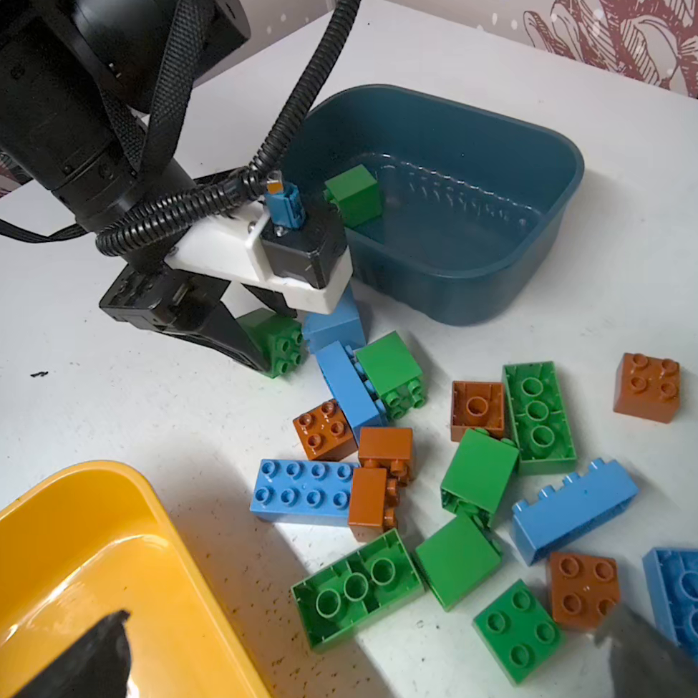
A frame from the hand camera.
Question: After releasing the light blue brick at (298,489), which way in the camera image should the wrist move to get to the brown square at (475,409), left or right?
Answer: right

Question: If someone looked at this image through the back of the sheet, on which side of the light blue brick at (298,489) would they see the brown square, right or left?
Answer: left

